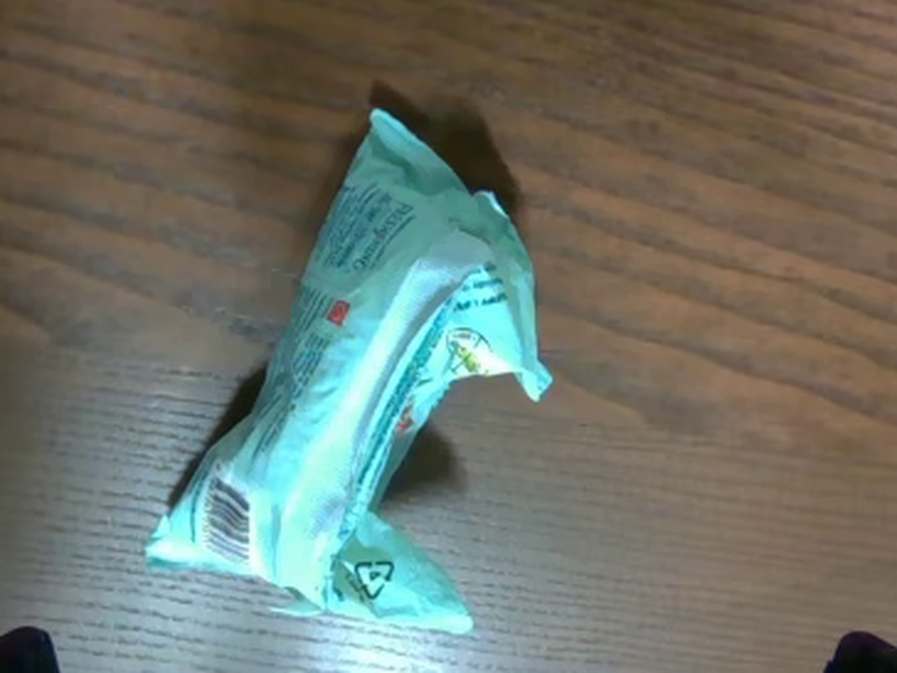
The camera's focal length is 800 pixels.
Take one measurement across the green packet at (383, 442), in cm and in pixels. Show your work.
Real span ≈ 10.5 cm
Edges: (296, 610), (503, 213)
Apparent span = sqrt((503 - 296)^2 + (610 - 213)^2) = 448 px
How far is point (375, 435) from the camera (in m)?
0.171
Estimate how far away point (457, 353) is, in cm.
17.4
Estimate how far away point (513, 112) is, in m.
0.204
